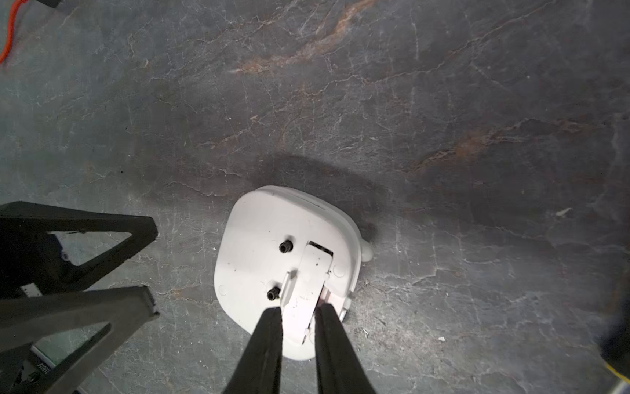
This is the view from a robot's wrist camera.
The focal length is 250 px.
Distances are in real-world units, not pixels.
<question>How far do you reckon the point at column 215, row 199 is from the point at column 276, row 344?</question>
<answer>Approximately 6.2 inches</answer>
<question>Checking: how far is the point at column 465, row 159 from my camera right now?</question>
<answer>Approximately 6.0 inches</answer>
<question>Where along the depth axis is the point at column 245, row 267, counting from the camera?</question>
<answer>Approximately 6.4 inches</answer>
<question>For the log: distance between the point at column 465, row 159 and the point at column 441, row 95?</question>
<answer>Approximately 1.5 inches</answer>
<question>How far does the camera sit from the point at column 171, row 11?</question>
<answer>Approximately 8.6 inches</answer>
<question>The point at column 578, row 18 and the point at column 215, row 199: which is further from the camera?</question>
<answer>The point at column 215, row 199</answer>
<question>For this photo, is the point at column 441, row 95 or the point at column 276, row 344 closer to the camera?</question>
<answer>The point at column 276, row 344</answer>
